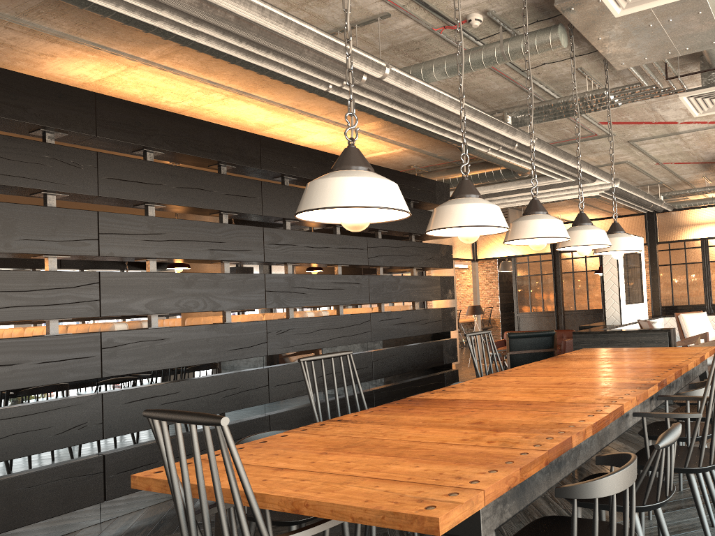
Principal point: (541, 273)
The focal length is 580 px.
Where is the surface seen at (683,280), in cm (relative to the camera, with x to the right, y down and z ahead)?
(284, 14, 1158)

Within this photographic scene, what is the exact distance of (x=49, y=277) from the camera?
11.3ft

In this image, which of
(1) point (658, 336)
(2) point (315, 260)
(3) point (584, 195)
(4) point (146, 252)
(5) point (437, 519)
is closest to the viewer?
(5) point (437, 519)

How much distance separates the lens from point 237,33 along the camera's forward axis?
298 centimetres

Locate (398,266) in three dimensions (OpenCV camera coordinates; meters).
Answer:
(-1.56, -0.08, 6.30)

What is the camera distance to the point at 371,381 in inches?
232

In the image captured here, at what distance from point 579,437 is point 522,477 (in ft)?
1.39

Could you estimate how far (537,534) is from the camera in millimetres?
1959

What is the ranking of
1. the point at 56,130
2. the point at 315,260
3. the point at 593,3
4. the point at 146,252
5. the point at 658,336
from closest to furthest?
the point at 593,3, the point at 56,130, the point at 146,252, the point at 315,260, the point at 658,336

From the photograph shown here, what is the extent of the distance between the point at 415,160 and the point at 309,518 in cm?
577

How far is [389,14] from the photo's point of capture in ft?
12.0

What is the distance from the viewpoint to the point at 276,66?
3.49m

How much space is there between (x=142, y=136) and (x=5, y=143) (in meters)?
0.78

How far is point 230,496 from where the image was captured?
158 cm

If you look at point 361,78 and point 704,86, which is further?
point 704,86

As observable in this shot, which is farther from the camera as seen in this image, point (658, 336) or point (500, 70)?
point (658, 336)

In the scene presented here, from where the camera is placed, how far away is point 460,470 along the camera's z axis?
1.62m

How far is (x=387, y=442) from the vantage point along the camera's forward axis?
200 centimetres

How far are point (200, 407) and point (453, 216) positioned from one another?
10.2 feet

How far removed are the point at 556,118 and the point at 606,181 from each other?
7.58 feet

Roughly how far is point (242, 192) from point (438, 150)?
275cm

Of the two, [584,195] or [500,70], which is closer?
[500,70]

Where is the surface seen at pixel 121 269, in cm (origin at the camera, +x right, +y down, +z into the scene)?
(-662, -8, 916)
